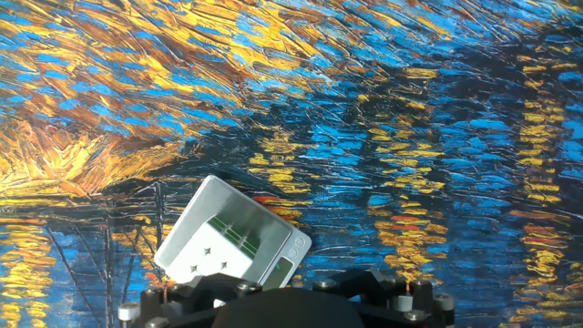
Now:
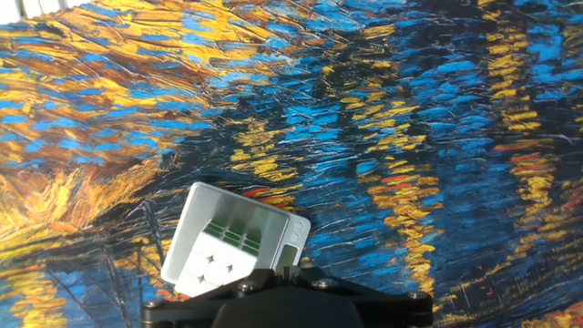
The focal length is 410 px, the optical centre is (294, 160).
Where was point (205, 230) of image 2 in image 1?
[209, 221]
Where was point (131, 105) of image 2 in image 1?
[169, 87]
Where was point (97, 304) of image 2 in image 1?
[85, 272]
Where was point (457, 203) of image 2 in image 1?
[461, 258]
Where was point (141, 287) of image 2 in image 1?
[132, 266]
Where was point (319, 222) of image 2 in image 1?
[320, 244]
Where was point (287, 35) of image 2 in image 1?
[332, 57]
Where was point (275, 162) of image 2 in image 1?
[291, 174]
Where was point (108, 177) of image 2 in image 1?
[129, 150]
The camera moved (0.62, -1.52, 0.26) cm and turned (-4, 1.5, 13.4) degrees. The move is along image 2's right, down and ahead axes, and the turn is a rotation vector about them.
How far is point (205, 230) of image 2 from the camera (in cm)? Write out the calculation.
Match in image 1: (209, 221)
Lens distortion: small
With the camera's turn undone = (209, 221) rotated by (4, -1.5, -13.4) degrees = (212, 212)
Shift in y = 212 - 230 = -18 px
Pixels from centre = 212 - 160 = 52 px
Depth = (focal length * move down - pixels from centre * move ahead) / shift = (410 * (-1.52) - 52 * 0.26) / (-18) = (-623.2 - 13.52) / (-18) = -636.72 / (-18) = 35.4 cm
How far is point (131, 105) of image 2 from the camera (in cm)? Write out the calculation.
Match in image 1: (169, 87)
Lens distortion: small
With the camera's turn undone = (169, 87) rotated by (4, -1.5, -13.4) degrees = (138, 90)
Shift in y = 90 - 105 = -15 px
Pixels from centre = 90 - 160 = -70 px
Depth = (focal length * move down - pixels from centre * move ahead) / shift = (410 * (-1.52) - (-70) * 0.26) / (-15) = (-623.2 - (-18.2)) / (-15) = -605 / (-15) = 40.3 cm
